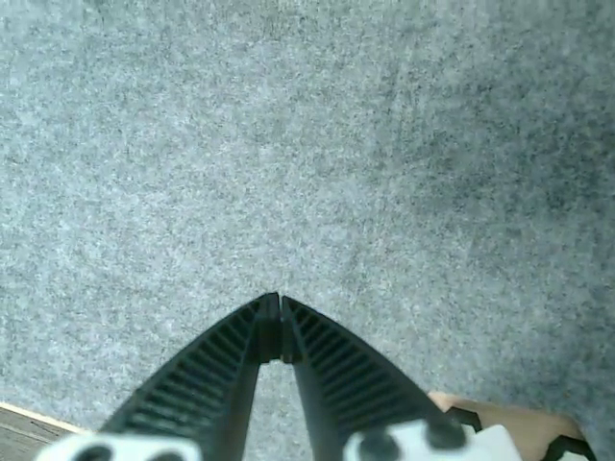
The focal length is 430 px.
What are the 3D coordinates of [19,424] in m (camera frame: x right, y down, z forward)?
(-0.790, 0.531, 1.192)

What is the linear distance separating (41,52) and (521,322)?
0.30 metres

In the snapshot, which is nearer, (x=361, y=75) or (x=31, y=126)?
(x=361, y=75)

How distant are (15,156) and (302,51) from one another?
18.4 cm

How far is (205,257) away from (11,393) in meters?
0.17

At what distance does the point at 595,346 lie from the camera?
213 millimetres

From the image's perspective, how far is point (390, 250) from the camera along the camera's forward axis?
8.88 inches

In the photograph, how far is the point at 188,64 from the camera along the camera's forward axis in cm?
23.5

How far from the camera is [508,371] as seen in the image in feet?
0.72

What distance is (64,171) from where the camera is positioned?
25.7 centimetres

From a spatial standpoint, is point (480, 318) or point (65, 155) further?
point (65, 155)

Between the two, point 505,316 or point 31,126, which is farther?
point 31,126

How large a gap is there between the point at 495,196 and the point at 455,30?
82 mm

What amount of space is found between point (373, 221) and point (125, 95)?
0.15 meters

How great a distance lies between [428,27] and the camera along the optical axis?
0.686 feet

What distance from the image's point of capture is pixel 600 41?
0.20m

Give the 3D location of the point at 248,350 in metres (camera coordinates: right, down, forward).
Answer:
(-0.014, 0.029, 0.106)

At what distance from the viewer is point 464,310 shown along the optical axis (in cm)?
22.1

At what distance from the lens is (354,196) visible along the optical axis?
0.742 ft

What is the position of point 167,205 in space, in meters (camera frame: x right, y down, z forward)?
(-0.079, -0.015, 0.248)

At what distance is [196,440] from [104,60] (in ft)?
0.76
